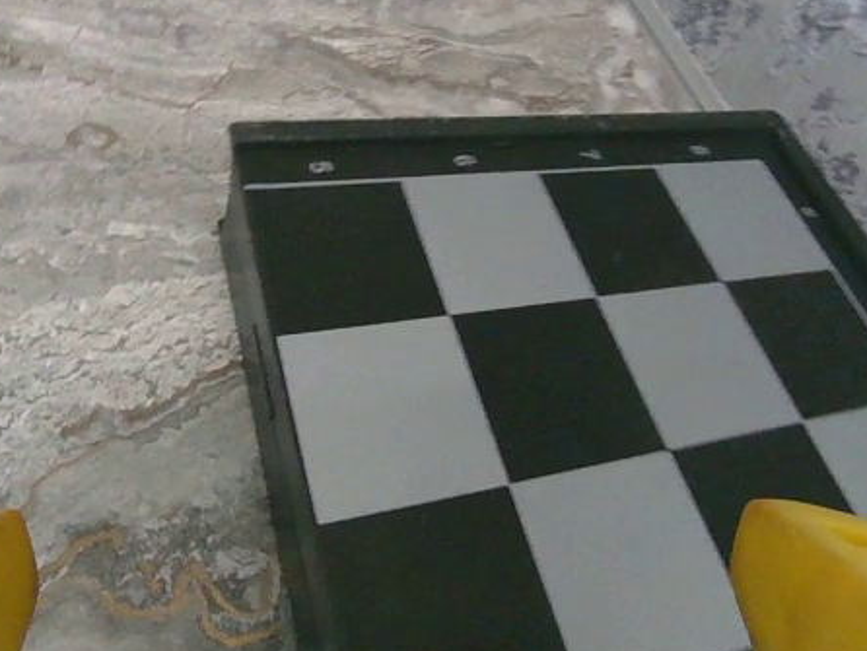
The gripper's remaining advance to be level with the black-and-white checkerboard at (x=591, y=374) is 7.6 cm.
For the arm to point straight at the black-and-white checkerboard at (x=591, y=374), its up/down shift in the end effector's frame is 2.6 cm down.
